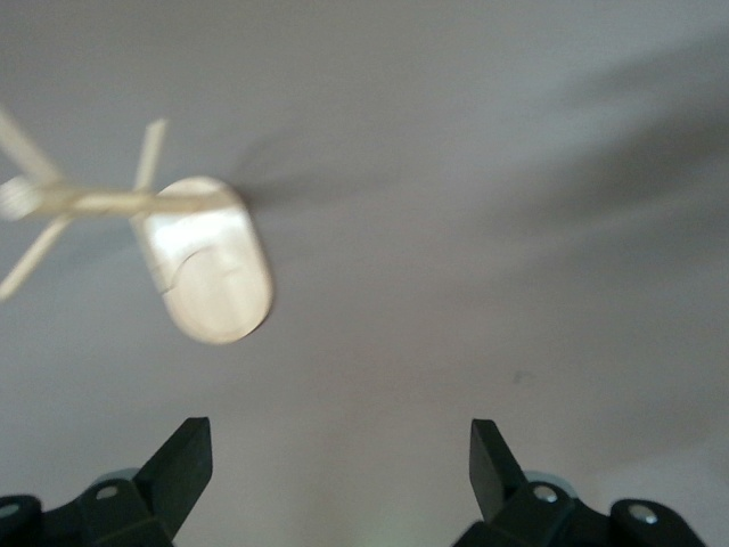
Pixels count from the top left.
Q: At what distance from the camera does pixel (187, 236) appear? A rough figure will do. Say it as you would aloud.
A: five hundred seventy-three millimetres
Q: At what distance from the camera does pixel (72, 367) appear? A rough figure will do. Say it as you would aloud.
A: six hundred twelve millimetres
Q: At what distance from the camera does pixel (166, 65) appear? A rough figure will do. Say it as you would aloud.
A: five hundred fifty-three millimetres
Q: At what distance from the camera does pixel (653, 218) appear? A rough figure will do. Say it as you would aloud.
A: five hundred seventy-nine millimetres
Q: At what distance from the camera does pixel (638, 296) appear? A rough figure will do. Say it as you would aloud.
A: five hundred ninety-five millimetres
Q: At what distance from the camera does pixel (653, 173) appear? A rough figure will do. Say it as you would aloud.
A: five hundred seventy-one millimetres
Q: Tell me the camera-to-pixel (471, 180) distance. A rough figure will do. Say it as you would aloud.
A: five hundred seventy-four millimetres
